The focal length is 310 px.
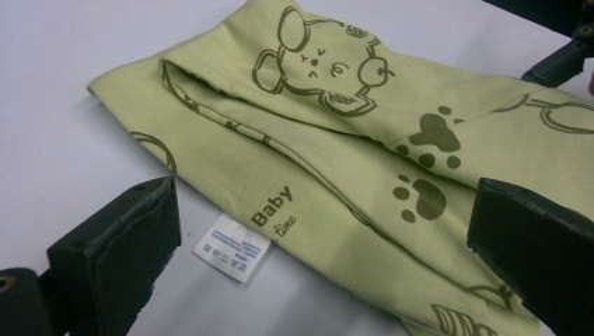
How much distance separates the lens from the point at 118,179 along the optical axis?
0.14 metres

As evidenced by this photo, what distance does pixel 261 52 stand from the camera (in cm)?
18.0

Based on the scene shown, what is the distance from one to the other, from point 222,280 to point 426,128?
0.375 feet

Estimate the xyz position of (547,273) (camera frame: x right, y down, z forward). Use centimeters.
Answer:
(5.5, 2.3, 6.6)

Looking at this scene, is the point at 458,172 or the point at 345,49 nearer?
the point at 458,172

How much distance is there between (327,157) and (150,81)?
0.326ft

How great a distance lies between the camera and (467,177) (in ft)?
0.44

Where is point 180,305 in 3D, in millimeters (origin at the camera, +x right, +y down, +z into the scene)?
(-43, 50, 111)

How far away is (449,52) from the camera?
258 mm

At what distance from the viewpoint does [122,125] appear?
13.9cm

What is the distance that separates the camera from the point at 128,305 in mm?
64

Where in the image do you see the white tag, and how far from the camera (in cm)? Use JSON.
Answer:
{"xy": [231, 248], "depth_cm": 12.4}

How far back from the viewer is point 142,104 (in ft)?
0.48

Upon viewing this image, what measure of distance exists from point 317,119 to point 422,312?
0.327 feet

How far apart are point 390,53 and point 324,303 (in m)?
0.15

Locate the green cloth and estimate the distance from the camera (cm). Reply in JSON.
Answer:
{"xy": [364, 160], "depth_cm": 15.3}

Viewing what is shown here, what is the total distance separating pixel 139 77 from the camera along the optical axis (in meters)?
0.15

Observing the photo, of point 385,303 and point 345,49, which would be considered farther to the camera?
point 345,49

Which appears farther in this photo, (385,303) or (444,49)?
(444,49)
